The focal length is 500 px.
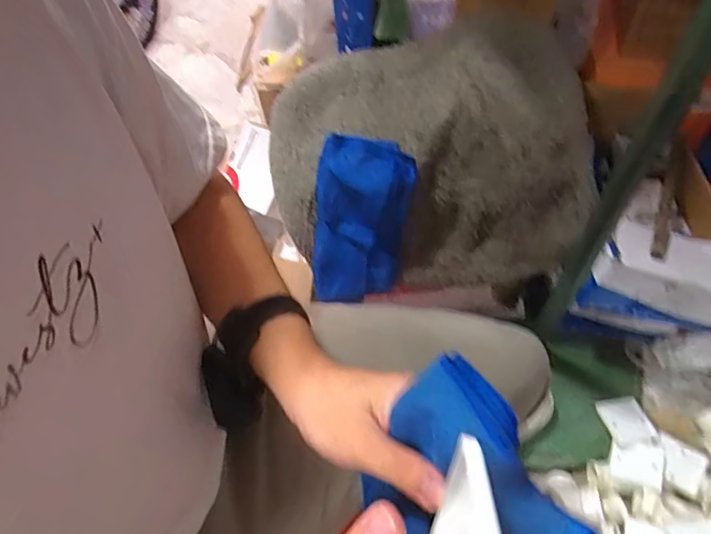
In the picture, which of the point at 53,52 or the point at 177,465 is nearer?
the point at 53,52

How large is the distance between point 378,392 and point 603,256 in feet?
2.18

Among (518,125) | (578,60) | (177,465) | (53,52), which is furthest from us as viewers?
(578,60)

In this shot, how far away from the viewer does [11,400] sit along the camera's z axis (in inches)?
9.36

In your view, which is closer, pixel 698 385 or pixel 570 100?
pixel 570 100

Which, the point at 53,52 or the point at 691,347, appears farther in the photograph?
the point at 691,347

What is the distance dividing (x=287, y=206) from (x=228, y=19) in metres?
1.16

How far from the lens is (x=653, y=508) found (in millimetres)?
846

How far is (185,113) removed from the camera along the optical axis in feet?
1.28

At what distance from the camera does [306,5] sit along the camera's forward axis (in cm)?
106.8

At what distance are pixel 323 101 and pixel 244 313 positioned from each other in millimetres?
589

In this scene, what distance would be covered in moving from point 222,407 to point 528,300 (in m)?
0.78

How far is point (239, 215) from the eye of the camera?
0.41 metres

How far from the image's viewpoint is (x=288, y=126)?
840mm

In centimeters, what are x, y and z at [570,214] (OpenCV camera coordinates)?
(36.9, -8.9, 85.0)

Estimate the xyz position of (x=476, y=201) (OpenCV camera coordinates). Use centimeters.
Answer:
(20.7, -11.1, 84.3)

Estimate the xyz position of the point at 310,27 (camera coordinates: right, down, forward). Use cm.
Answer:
(-9.8, -52.3, 108.0)

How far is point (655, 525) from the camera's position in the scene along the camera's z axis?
31.11 inches

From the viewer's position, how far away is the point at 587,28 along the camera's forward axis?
33.50 inches

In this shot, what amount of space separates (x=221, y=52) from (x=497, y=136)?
1.16 metres

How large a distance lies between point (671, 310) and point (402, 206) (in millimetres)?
497

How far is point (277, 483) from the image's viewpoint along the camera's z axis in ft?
1.36

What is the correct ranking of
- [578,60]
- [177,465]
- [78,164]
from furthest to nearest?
1. [578,60]
2. [177,465]
3. [78,164]
